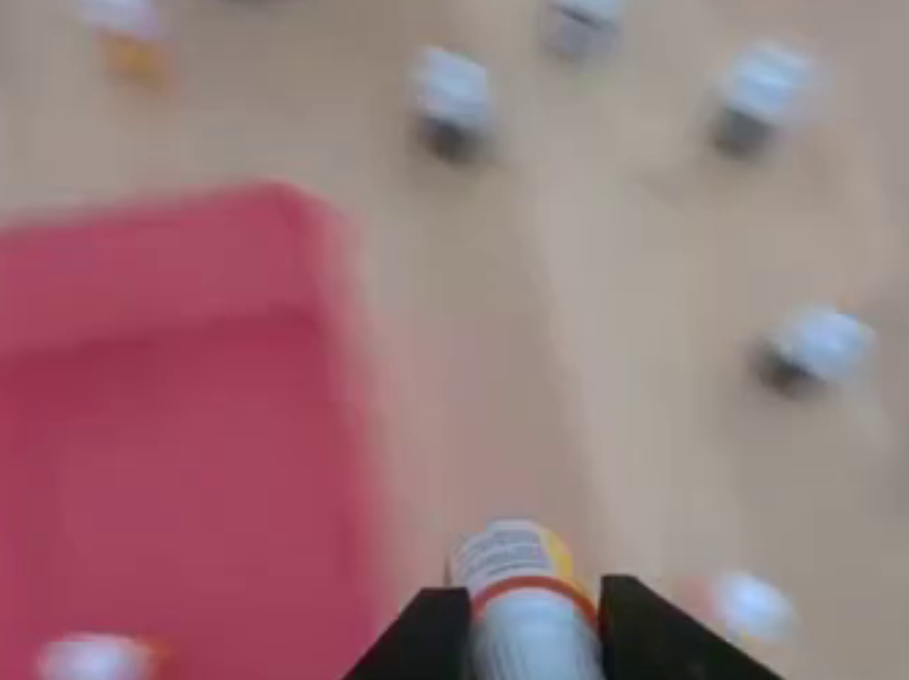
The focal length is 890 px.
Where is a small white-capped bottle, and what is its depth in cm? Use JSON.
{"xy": [451, 75], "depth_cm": 32.3}
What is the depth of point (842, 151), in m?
0.346
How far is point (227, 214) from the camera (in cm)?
33.8
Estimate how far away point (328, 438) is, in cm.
31.8
